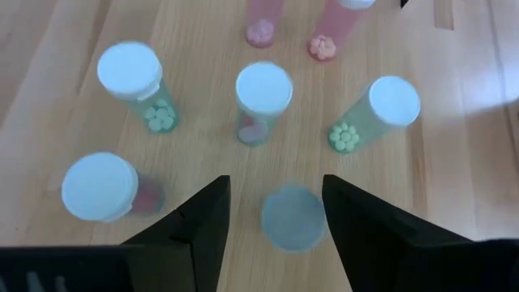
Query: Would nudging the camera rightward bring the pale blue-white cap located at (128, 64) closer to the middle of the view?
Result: No
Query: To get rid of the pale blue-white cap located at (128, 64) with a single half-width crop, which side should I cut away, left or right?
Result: Left
